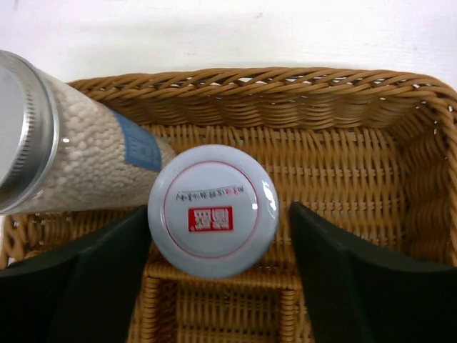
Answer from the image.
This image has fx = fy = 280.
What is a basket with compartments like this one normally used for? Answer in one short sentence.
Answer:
It is used for holding and organising small items.
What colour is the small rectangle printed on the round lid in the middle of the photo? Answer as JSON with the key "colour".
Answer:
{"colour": "red"}
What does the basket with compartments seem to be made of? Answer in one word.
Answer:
Wicker
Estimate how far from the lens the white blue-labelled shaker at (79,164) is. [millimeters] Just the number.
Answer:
110
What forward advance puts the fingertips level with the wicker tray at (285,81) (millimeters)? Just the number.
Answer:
79
